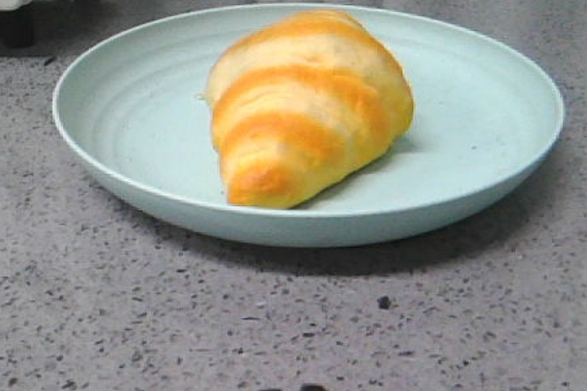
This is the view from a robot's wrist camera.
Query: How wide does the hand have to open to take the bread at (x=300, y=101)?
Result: I'd estimate 78 millimeters.
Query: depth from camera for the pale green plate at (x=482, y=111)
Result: The camera is 297 millimeters from the pale green plate at (x=482, y=111).
